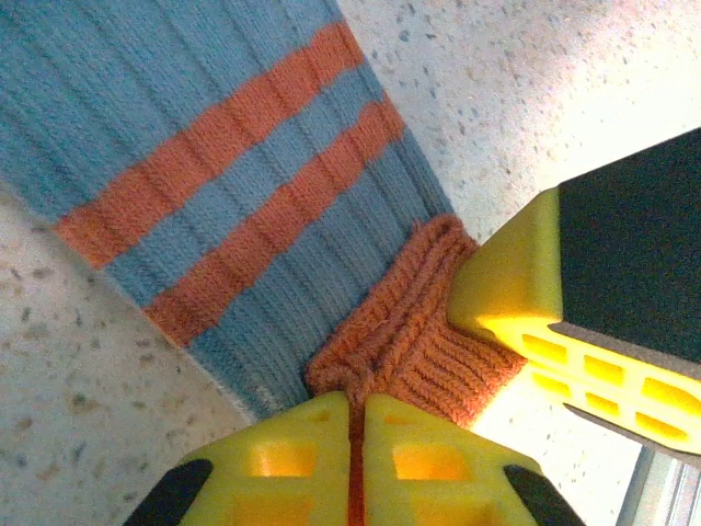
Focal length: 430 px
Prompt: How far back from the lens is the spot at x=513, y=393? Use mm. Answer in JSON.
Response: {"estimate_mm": 154}

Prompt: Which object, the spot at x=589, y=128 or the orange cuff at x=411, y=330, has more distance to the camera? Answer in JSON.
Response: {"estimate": "spot at x=589, y=128"}

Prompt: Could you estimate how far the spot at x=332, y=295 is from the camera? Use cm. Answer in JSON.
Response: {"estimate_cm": 9.8}

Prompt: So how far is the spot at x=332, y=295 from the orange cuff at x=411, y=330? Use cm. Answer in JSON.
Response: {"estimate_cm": 2.1}

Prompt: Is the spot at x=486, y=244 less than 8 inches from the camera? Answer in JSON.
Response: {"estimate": true}

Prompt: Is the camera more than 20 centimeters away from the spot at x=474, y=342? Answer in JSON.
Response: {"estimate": false}

